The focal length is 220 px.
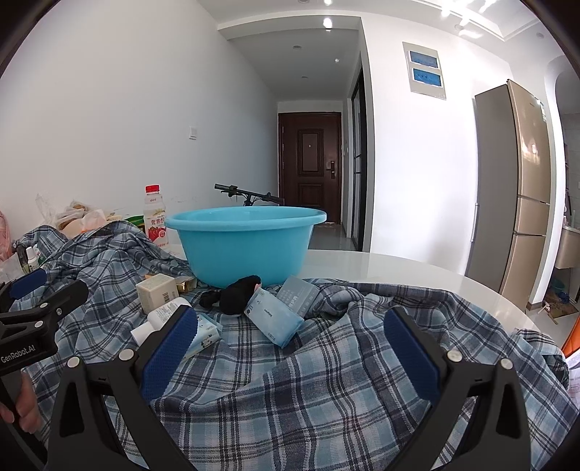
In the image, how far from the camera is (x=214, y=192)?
175.5 cm

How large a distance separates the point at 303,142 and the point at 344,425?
14.193ft

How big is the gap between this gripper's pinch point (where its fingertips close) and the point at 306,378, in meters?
0.100

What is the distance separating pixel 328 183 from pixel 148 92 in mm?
3621

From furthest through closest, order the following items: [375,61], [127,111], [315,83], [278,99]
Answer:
[278,99] > [315,83] > [375,61] > [127,111]

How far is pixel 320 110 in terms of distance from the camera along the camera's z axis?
3655 mm

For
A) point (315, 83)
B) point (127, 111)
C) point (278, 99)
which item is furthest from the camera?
point (278, 99)

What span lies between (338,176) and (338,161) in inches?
11.55

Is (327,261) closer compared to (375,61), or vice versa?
(327,261)

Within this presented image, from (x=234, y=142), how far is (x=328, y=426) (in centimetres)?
233.9

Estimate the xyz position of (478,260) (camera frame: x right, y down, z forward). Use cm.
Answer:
(152.7, 14.1, 130.9)

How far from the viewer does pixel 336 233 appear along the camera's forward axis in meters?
3.589

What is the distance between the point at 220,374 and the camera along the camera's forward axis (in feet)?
0.633

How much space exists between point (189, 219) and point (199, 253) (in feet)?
0.553

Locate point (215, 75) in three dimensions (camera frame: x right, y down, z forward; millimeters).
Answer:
(-627, -1445, 1438)

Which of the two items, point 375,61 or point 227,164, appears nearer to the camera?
point 375,61

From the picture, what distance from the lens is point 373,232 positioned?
157.2 cm

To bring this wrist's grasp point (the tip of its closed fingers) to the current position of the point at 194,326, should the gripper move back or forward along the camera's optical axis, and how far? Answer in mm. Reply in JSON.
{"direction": "back", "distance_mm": 30}

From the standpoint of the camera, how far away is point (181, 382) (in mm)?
174

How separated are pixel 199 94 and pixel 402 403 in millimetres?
1867

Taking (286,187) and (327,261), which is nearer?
(327,261)

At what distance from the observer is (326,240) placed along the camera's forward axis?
10.663 feet

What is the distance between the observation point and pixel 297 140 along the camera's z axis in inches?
154.94

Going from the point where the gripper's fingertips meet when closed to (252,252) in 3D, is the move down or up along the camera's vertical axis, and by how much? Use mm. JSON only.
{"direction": "up", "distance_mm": 24}

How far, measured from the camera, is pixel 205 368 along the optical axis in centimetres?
19.9

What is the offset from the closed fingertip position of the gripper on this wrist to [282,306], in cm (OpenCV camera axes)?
(-0.9, 3.7, 12.3)

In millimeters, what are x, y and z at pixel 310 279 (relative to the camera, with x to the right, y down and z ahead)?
(35, 60, 362)
